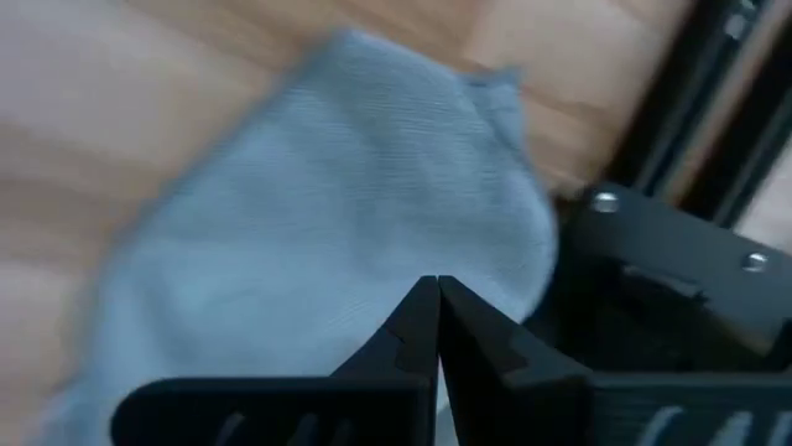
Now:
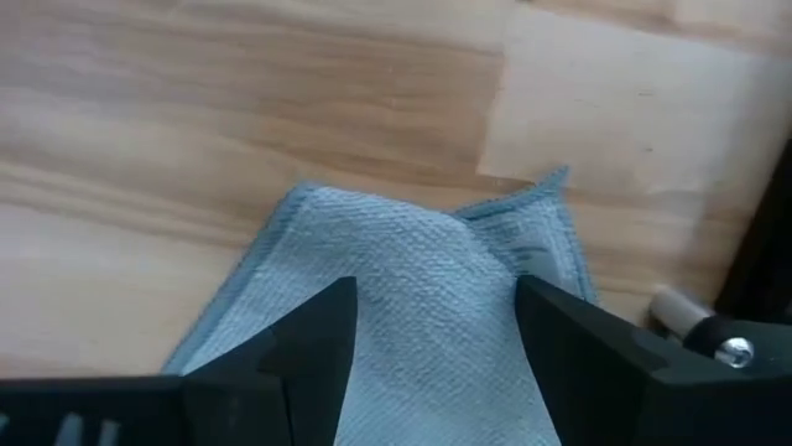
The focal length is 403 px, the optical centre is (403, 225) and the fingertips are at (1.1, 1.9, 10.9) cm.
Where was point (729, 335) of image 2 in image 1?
[602, 190]
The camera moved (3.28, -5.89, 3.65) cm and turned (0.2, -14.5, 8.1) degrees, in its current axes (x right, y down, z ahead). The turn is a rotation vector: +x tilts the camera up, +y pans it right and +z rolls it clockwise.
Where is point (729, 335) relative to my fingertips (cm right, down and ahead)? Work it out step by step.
Match in image 1: (602, 190)
Lens distortion: small
With the camera's turn undone = (602, 190) rotated by (-0.2, 14.5, -8.1) degrees = (741, 144)
Shift in y = 144 - 335 = -191 px
Pixels from centre = 144 - 225 = -81 px
Depth = (focal length * move down - pixels from centre * move ahead) / shift = (403 * (-5.89) - (-81) * 3.65) / (-191) = (-2373.67 - (-295.65)) / (-191) = -2078.02 / (-191) = 10.9 cm
Right of the camera ~ 9.0 cm
Down from the camera ~ 3.0 cm
From the fingertips = (right, down, depth) - fingertips = (9.0, 3.0, 10.9) - (1.1, 1.9, 10.9) = (7.9, 1.1, 0.0) cm
Between the fingers? no
